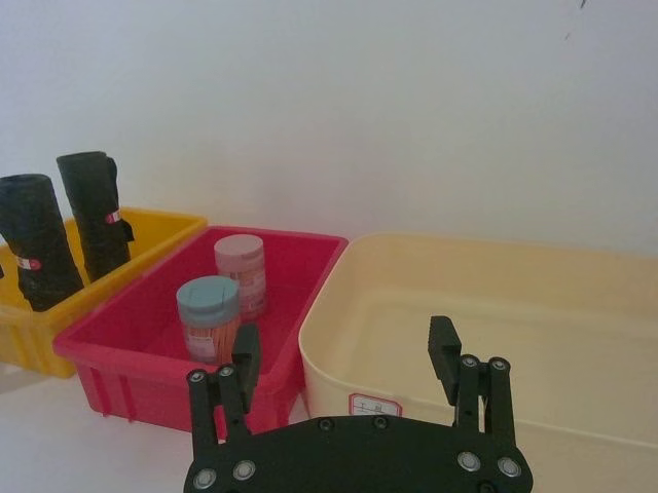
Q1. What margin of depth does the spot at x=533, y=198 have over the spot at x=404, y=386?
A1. 7.1 cm behind.

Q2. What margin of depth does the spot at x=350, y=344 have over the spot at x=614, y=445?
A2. 19.5 cm behind.

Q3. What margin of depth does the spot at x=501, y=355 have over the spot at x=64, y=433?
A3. 8.0 cm behind.

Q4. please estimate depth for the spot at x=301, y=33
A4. 43.7 cm, roughly.

